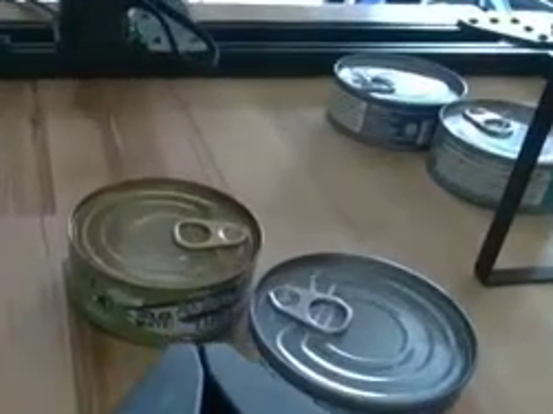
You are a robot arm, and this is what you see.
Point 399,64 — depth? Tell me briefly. Looks like 21.1 inches.
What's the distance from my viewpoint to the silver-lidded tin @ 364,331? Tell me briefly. About 11.0 inches from the camera.
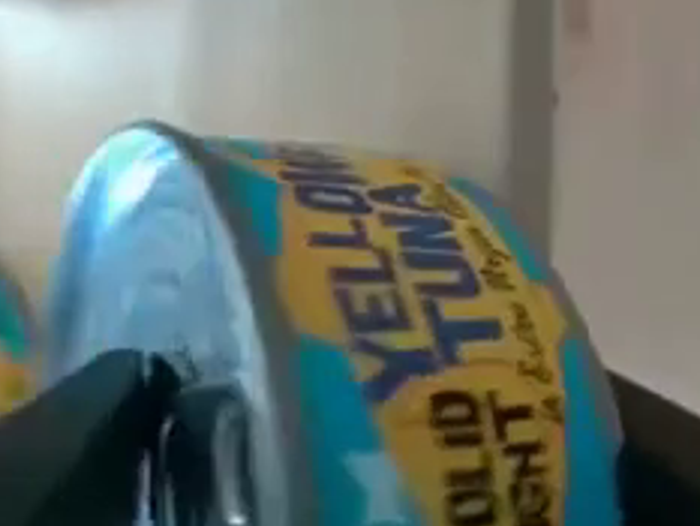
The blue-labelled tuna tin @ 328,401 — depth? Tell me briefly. Looks like 2.9 inches.
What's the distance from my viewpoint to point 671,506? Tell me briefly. About 3.1 inches from the camera.
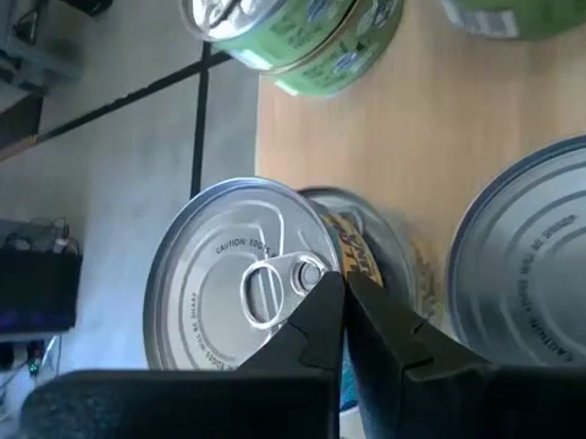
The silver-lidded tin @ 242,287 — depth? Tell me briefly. Looks like 5.3 inches.
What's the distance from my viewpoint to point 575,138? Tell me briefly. About 4.1 inches from the camera.
